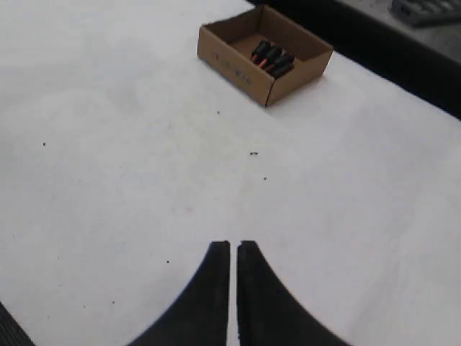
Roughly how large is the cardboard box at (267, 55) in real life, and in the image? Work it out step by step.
True size ~ 15.2 cm
Opposite edges: (218, 21), (306, 82)
Apparent size = sqrt((306 - 218)**2 + (82 - 21)**2) = 107 px
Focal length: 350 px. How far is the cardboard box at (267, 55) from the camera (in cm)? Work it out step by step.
Distance = focal length * true size / apparent size = 350 * 15.2 / 107 = 49.7 cm
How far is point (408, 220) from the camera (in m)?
0.39
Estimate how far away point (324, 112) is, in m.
0.47
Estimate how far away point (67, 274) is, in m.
0.30
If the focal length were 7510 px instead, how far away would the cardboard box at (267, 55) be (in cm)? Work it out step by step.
Distance = focal length * true size / apparent size = 7510 * 15.2 / 107 = 1066.8 cm
